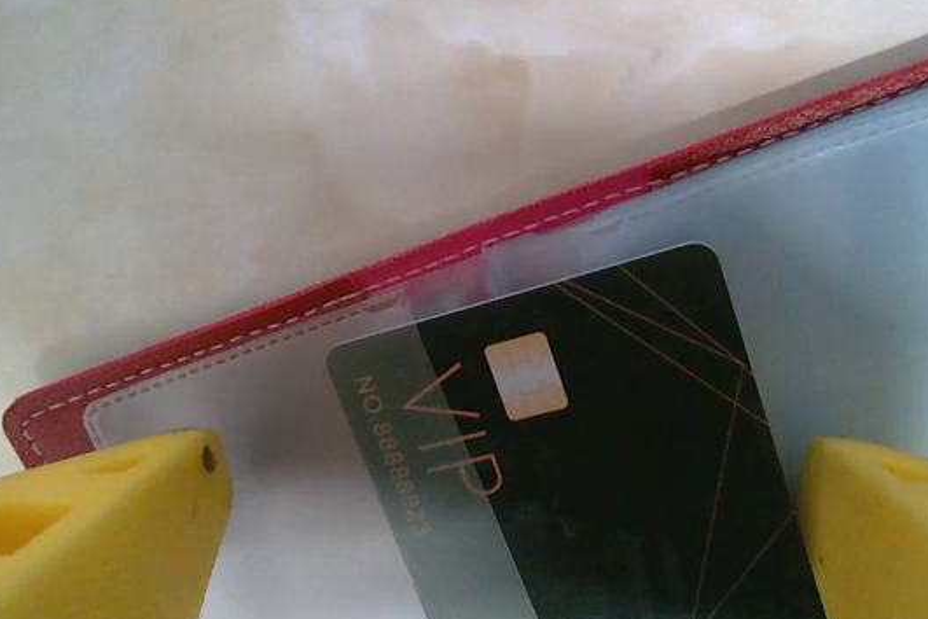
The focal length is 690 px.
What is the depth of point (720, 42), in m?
0.09
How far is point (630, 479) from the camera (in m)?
0.09
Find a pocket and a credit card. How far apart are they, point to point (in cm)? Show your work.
Pocket: pixel (904, 299), depth ~ 9.0 cm
Credit card: pixel (607, 457), depth ~ 9.3 cm
Gap across the image ~ 4.5 cm
Depth gap = 9.3 - 9.0 = 0.3 cm
Distance = sqrt(gap across the image**2 + depth gap**2) = sqrt(4.5**2 + 0.3**2) = 4.5 cm
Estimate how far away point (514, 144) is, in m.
0.10
